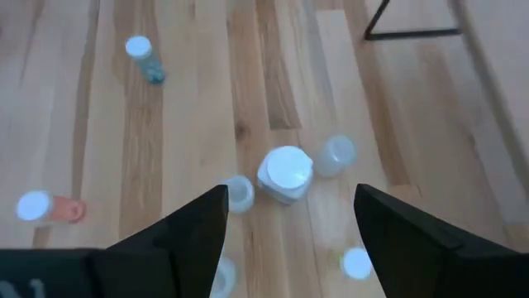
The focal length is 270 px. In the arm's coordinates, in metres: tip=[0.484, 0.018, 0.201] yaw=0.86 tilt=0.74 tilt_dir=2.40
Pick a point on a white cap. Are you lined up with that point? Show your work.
White cap: pixel (35, 202)
Spot straight below the gripper: (272, 235)
Gap right in the picture ≈ -0.214 m
Gap up in the picture ≈ 0.022 m
Picture right, in the arm's axes = (cos(yaw), sin(yaw)) = (cos(0.86), sin(0.86)) = (0.652, 0.758)
Picture up, in the arm's axes = (-sin(yaw), cos(yaw)) = (-0.758, 0.652)
Move = gap right × picture right + gap up × picture up = -0.214 × (0.652, 0.758) + 0.022 × (-0.758, 0.652) = (-0.156, -0.148) m
Target = tip + move = (0.484, 0.018) + (-0.156, -0.148) = (0.328, -0.130) m
Length of the move = √((-0.156)² + (-0.148)²) = 0.215 m
Lined up (within 0.02 m)? 0.215 ≥ 0.02, so no
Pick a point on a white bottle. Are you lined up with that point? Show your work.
White bottle: pixel (285, 168)
Spot straight below the gripper: (272, 235)
Gap right in the picture ≈ 0.008 m
Gap up in the picture ≈ 0.050 m
Picture right, in the arm's axes = (cos(yaw), sin(yaw)) = (cos(0.86), sin(0.86)) = (0.652, 0.758)
Picture up, in the arm's axes = (-sin(yaw), cos(yaw)) = (-0.758, 0.652)
Move = gap right × picture right + gap up × picture up = 0.008 × (0.652, 0.758) + 0.050 × (-0.758, 0.652) = (-0.033, 0.039) m
Target = tip + move = (0.484, 0.018) + (-0.033, 0.039) = (0.451, 0.057) m
Length of the move = √((-0.033)² + 0.039²) = 0.051 m
Lined up (within 0.02 m)? 0.051 ≥ 0.02, so no
